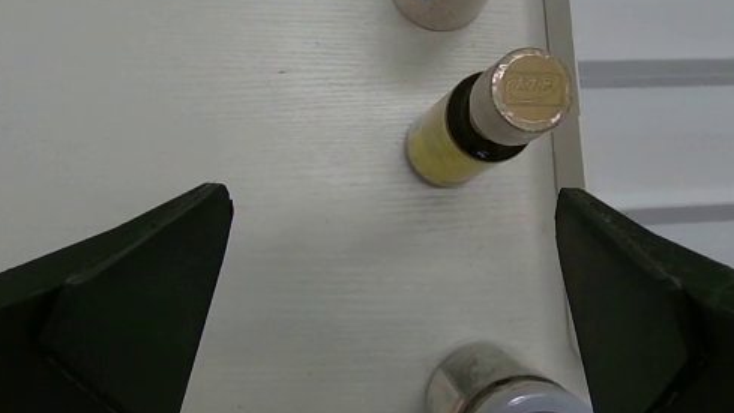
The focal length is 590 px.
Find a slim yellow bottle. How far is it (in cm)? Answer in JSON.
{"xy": [500, 108], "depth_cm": 18.2}
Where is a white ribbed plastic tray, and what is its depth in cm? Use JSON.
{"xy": [727, 21], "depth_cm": 36.2}
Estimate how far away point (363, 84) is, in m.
0.33
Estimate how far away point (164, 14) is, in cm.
32.2
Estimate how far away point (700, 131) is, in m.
0.35
